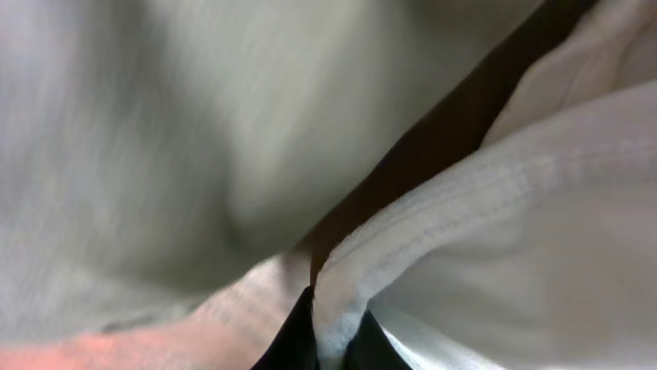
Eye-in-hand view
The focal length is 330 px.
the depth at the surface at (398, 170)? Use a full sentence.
The range from the camera to the surface at (398, 170) is 95 millimeters.
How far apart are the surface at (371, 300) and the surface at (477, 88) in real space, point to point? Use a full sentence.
The distance from the surface at (371, 300) to the surface at (477, 88) is 66 millimeters.
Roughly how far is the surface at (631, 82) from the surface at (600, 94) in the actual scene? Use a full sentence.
The Euclidean distance from the surface at (631, 82) to the surface at (600, 94) measures 7 millimeters.
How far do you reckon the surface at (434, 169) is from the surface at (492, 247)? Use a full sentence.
Between the surface at (434, 169) and the surface at (492, 247), the distance is 28 millimeters.
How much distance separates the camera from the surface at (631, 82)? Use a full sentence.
The camera is separated from the surface at (631, 82) by 80 millimeters.
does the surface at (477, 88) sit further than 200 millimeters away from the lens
No.
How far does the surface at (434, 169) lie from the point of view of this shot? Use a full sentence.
The camera is separated from the surface at (434, 169) by 93 millimeters.
